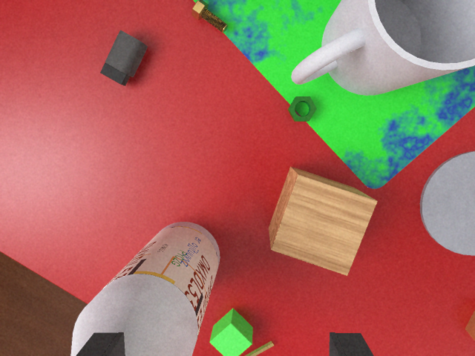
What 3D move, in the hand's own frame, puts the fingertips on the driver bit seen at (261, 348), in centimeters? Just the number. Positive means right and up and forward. [2.2, -10.6, 15.9]
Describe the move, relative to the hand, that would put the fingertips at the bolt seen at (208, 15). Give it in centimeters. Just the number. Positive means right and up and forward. [-2.3, 17.8, 14.8]
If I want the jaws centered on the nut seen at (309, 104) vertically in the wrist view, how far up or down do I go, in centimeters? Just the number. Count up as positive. 10.9
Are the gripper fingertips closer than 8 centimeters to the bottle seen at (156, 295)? Yep.
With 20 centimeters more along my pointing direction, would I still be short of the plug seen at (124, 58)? Nope.
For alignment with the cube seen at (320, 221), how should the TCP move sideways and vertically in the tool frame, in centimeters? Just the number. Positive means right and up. [5.9, 2.6]
